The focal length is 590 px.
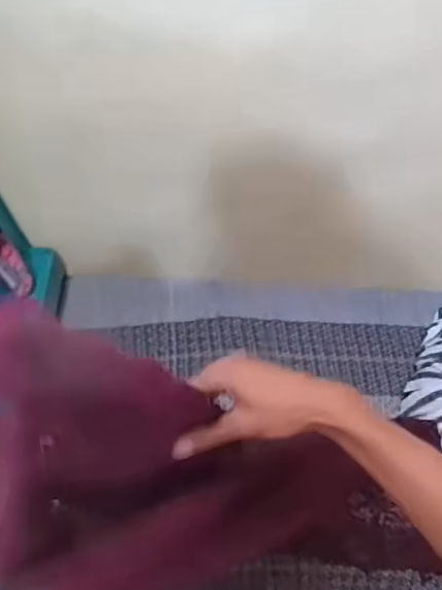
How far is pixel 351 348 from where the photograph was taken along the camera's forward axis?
908mm

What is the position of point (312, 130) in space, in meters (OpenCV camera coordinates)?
(0.142, -0.244, 0.944)

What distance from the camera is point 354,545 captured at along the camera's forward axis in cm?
75.4

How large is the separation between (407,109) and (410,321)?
1.001ft

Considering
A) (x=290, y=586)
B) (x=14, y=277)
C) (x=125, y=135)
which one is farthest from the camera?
(x=125, y=135)

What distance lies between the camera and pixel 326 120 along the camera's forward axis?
935 millimetres

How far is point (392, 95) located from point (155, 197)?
1.279 feet

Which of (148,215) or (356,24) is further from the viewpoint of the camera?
(148,215)

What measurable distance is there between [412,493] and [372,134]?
0.616m

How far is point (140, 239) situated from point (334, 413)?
611 millimetres

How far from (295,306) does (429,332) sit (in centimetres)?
21.7

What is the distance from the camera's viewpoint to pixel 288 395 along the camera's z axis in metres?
0.489

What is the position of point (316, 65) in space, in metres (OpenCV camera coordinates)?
(0.142, -0.326, 0.916)

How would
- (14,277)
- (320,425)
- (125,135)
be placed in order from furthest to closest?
(125,135) > (14,277) > (320,425)

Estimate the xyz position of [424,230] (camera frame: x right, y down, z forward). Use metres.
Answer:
(0.310, -0.097, 0.899)

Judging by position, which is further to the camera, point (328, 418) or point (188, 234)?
point (188, 234)

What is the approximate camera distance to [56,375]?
1.038 feet

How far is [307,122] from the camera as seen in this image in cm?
94.4

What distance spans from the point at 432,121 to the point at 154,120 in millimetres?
405

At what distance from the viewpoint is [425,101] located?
852 mm

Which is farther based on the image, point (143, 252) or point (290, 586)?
point (143, 252)

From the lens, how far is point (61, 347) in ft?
1.039

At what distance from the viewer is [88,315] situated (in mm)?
947
